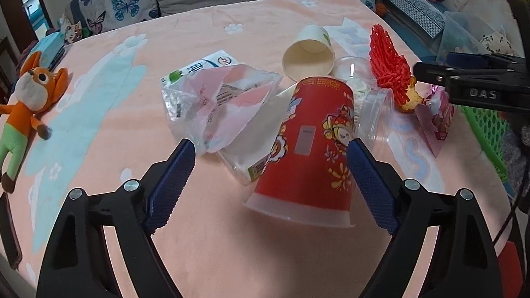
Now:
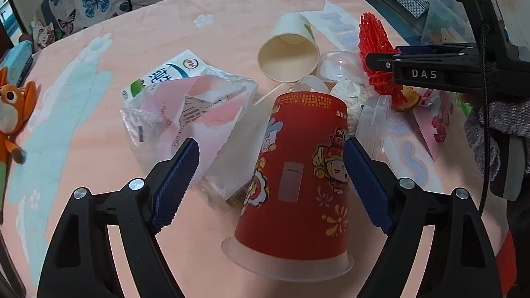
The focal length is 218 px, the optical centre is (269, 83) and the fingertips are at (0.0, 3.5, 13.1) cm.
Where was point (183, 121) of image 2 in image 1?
[217, 103]
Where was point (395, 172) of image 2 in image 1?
[400, 172]
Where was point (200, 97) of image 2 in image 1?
[233, 84]
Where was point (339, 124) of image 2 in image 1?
[345, 102]
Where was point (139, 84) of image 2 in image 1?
[177, 74]
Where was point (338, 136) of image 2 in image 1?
[344, 110]
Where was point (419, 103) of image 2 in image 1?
[421, 103]
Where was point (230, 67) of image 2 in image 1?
[259, 66]
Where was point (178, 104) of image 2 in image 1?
[216, 86]
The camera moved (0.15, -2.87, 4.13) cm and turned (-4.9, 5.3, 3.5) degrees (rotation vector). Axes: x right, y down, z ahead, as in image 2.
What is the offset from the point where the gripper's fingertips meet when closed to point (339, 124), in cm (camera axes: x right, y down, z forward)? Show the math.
Match in image 1: (345, 102)
Lens distortion: small
With the camera's turn undone = (345, 102) rotated by (4.9, -5.3, -3.5) degrees = (323, 79)
Shift in y = 79 - 124 = -45 px
Pixels from centre = 79 - 83 = -4 px
Depth = (focal length * move down - pixels from centre * move ahead) / shift = (218 * (-2.87) - (-4) * 4.13) / (-45) = (-625.66 - (-16.52)) / (-45) = -609.14 / (-45) = 13.5 cm
Right of the camera ~ 4.6 cm
Down from the camera ~ 2.7 cm
From the fingertips = (right, down, depth) - fingertips = (4.6, 2.7, 13.5) - (0.0, 3.5, 13.1) = (4.6, -0.8, 0.4) cm
Between the fingers? maybe
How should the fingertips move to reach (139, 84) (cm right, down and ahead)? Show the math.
Match in image 1: (177, 74)
Lens distortion: large, but it has little effect on this depth
With the camera's turn undone = (177, 74) rotated by (4.9, -5.3, -3.5) degrees = (151, 61)
Shift in y = 61 - 84 = -23 px
Pixels from centre = 61 - 83 = -22 px
Depth = (focal length * move down - pixels from centre * move ahead) / shift = (218 * (-2.87) - (-22) * 4.13) / (-23) = (-625.66 - (-90.86)) / (-23) = -534.8 / (-23) = 23.3 cm
Right of the camera ~ -15.8 cm
Down from the camera ~ 0.2 cm
From the fingertips = (right, down, depth) - fingertips = (-15.8, 0.2, 23.3) - (0.0, 3.5, 13.1) = (-15.8, -3.3, 10.2) cm
Between the fingers? no
